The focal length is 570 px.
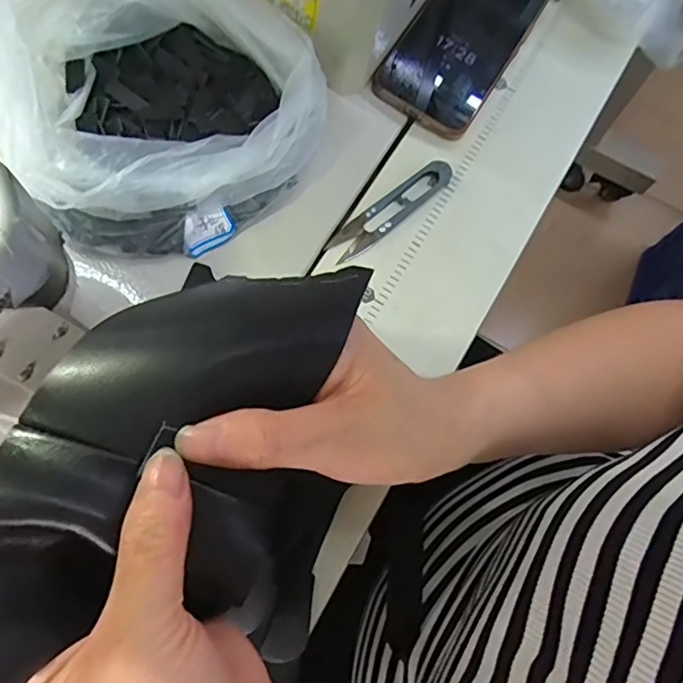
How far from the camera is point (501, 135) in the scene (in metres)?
0.409

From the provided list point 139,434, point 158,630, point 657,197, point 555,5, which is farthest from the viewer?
point 657,197

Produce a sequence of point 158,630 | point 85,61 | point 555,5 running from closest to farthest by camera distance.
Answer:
point 158,630 → point 85,61 → point 555,5

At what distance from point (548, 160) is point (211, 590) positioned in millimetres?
354

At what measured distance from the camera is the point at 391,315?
0.371m

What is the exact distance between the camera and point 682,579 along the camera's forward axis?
0.184m

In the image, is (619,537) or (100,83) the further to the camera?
(100,83)

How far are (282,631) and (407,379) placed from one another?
6.48 inches

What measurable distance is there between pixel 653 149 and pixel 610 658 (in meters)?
1.231

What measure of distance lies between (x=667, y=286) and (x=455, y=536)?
2.945 feet

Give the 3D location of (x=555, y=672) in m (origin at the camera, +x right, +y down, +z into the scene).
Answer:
(0.075, 0.115, 0.198)

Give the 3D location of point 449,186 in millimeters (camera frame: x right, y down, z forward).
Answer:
(76, -109, 398)

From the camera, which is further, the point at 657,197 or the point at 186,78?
the point at 657,197

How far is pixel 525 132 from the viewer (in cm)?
41.1

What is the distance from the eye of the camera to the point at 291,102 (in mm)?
333

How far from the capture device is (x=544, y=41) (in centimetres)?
43.2

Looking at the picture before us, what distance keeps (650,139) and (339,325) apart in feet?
3.921

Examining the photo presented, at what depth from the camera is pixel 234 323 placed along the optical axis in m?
0.219

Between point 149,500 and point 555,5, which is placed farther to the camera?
point 555,5

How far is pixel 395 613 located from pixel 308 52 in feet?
1.174

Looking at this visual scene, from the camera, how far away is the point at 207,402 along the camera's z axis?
20.4cm

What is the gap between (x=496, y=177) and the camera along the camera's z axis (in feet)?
1.320

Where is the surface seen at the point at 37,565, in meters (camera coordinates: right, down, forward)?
(-0.099, 0.073, 0.185)
